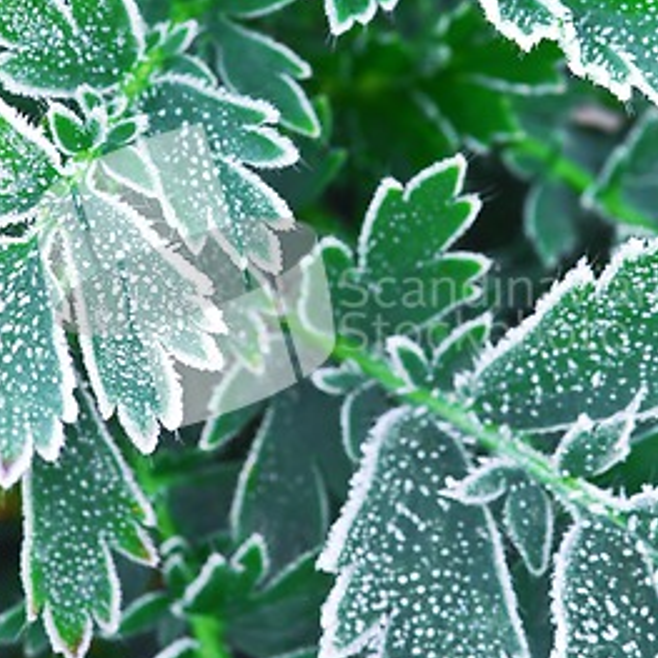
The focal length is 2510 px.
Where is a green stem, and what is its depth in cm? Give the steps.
Location: (484, 436)
Opposite edges: (334, 344), (619, 514)
Size in pixels = √((619 - 334)² + (514 - 344)²) = 332 px
Real size ≈ 3.5 cm
Depth = focal length × real size / size in pixels = 2510 × 3.5 / 332 = 26.5 cm
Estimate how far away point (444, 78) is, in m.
0.322
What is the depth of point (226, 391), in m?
0.283
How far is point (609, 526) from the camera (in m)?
0.260
